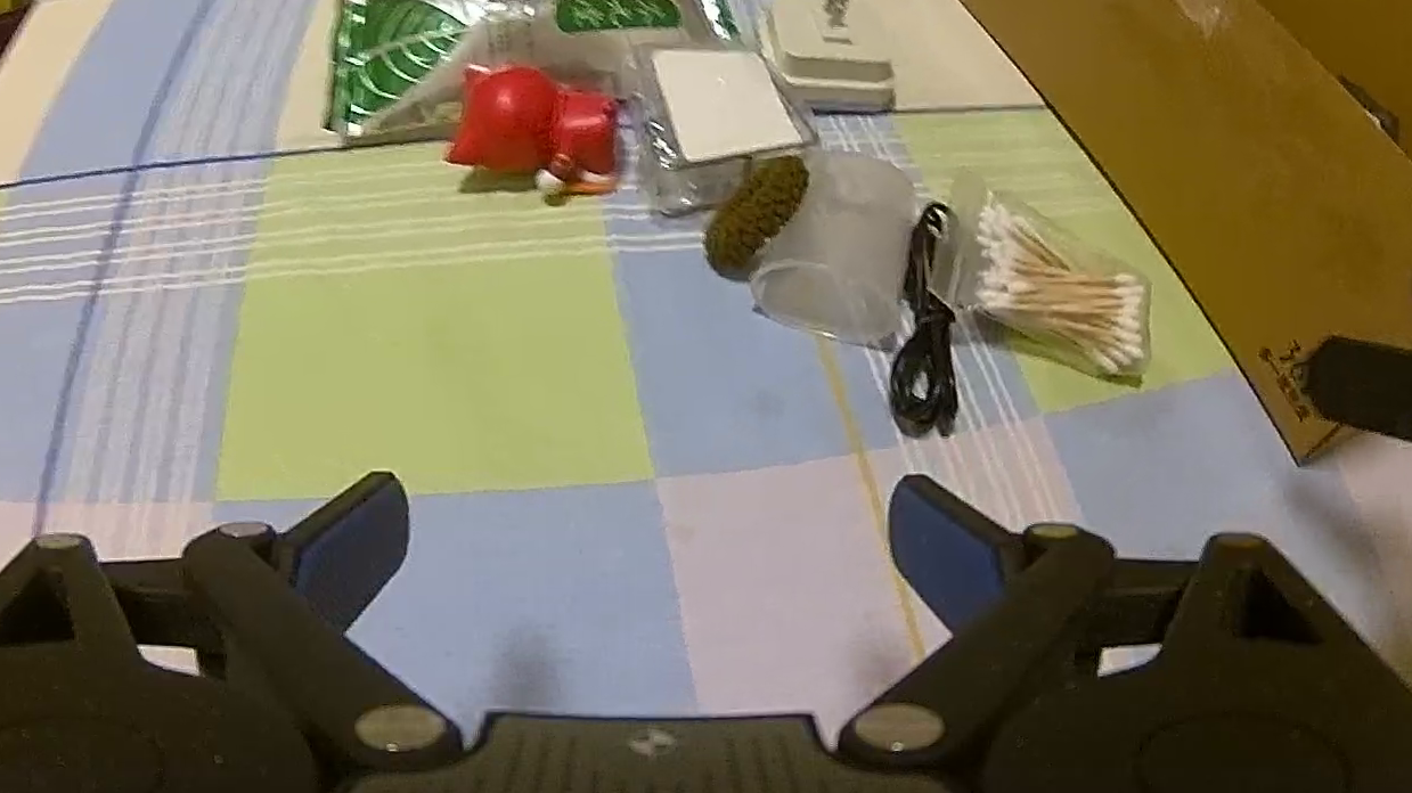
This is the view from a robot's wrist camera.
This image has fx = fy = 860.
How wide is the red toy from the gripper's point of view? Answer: about 4.0 centimeters
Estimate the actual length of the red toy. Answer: about 6.3 centimeters
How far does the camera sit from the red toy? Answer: about 33.1 centimeters
